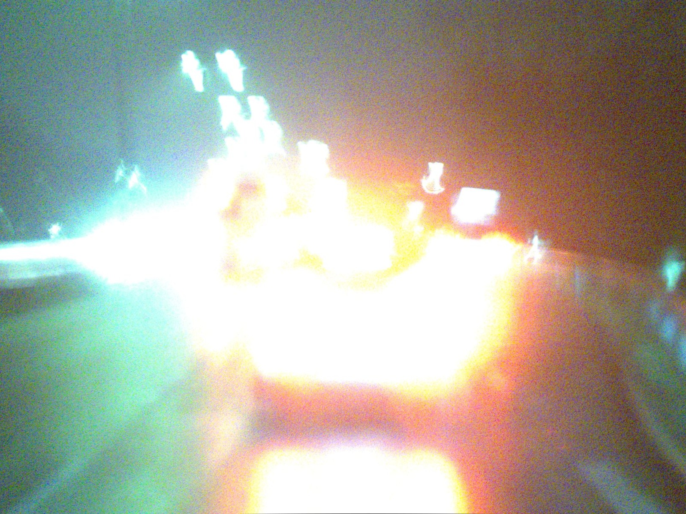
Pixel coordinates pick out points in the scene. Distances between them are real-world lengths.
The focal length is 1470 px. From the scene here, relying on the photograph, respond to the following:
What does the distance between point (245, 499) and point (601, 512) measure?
6.62 ft

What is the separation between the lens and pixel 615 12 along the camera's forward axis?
28.6m

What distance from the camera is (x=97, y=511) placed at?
798cm

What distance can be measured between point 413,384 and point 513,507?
3133 mm

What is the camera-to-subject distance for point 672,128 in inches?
1158

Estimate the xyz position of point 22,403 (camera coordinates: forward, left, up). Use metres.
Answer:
(12.89, 2.80, -1.28)

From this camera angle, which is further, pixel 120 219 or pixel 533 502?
pixel 120 219

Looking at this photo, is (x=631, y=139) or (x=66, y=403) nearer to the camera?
(x=66, y=403)

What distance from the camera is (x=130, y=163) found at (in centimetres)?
4668

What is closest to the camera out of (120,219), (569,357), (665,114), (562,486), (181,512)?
(181,512)

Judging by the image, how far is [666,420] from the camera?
1162 centimetres

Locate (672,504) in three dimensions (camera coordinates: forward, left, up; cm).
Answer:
(849, -191, -143)

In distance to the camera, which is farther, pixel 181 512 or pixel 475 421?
pixel 475 421

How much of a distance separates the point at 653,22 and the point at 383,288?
759 inches

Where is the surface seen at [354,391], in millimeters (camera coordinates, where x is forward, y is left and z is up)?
(11375, -90, -1033)

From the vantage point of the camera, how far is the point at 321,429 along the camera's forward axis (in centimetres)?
1140

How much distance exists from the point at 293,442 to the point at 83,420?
198 centimetres

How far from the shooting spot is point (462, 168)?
7402cm

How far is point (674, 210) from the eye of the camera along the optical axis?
29.3m

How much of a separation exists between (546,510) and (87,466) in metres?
3.13

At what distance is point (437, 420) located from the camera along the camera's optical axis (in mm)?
11509

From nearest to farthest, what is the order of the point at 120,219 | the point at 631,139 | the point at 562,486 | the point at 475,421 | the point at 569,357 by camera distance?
1. the point at 562,486
2. the point at 475,421
3. the point at 569,357
4. the point at 120,219
5. the point at 631,139

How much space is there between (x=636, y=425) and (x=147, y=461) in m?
4.11
